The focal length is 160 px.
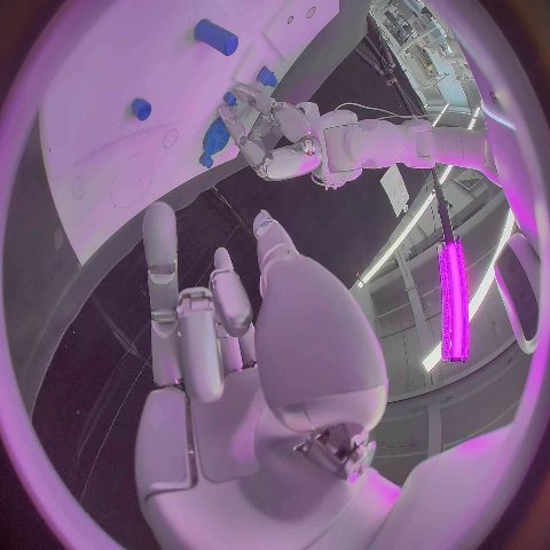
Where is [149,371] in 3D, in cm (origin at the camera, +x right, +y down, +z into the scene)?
(-56.0, 36.3, 53.6)

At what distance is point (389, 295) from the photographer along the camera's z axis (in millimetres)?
2453

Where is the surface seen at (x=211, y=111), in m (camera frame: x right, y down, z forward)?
(-0.086, -0.191, 0.169)

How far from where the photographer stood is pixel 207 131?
0.195 metres

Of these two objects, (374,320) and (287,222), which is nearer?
(287,222)

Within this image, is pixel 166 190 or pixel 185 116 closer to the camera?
pixel 185 116

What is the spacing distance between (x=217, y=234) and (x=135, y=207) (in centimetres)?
70.6

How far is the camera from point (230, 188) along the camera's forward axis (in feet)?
2.930

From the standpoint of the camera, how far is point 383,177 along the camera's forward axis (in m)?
0.857

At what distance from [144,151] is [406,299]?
320.1cm

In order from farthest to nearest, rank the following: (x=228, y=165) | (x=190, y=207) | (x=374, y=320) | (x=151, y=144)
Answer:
1. (x=374, y=320)
2. (x=190, y=207)
3. (x=228, y=165)
4. (x=151, y=144)

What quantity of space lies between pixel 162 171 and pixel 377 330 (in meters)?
3.328

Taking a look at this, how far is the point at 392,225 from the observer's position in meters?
0.964

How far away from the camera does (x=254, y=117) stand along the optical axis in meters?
0.290

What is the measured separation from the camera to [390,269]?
251.0cm

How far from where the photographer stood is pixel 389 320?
229.6 centimetres

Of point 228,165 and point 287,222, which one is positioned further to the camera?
point 287,222

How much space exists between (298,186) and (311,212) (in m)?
0.159

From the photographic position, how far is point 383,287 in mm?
2650

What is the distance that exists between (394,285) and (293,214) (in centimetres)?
267.4

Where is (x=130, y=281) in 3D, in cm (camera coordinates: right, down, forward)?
(-61.0, 2.4, 51.2)

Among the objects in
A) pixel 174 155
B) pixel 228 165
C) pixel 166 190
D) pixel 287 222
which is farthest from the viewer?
pixel 287 222

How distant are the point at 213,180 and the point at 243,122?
149mm
